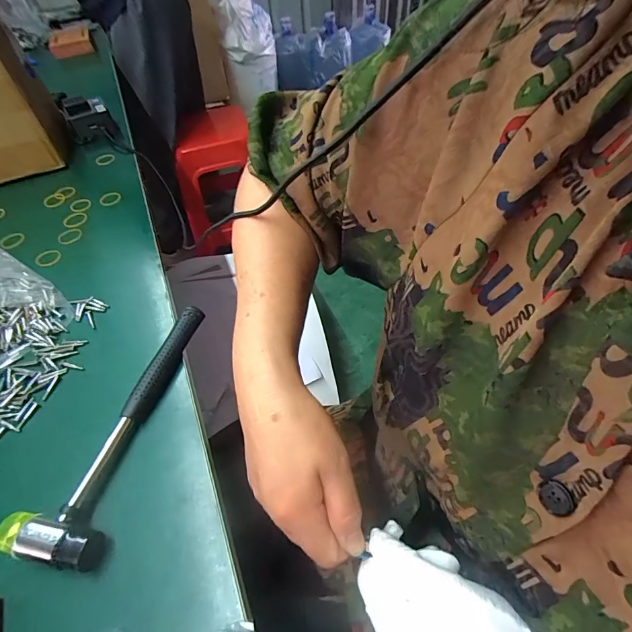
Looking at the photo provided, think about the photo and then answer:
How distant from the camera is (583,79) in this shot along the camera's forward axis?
5.78 inches

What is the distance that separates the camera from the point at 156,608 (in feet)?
0.87

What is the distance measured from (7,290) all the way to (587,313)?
54.9cm

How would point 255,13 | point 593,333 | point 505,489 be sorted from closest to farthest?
point 593,333 → point 505,489 → point 255,13

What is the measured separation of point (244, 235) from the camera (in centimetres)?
32.0

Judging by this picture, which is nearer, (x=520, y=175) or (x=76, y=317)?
(x=520, y=175)

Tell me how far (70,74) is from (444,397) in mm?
1436

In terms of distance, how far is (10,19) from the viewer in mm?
1248

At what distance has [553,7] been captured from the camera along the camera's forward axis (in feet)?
0.50

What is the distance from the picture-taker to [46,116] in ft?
2.13

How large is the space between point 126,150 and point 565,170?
72.3 centimetres

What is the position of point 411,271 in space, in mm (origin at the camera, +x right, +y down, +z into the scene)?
(63, -29, 249)

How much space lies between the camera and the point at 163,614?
0.26 metres

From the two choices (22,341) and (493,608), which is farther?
(22,341)

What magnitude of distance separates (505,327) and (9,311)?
0.51 meters

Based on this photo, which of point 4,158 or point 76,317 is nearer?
point 76,317

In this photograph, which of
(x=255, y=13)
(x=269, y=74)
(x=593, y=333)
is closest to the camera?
(x=593, y=333)

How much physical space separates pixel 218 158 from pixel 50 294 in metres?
1.01

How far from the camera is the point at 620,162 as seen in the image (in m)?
0.15

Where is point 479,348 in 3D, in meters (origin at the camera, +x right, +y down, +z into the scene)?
(0.092, 0.018, 0.215)

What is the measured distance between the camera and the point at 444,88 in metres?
0.19

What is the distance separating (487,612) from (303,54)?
111.09 inches

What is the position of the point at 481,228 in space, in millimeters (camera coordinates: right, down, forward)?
(80, -42, 184)
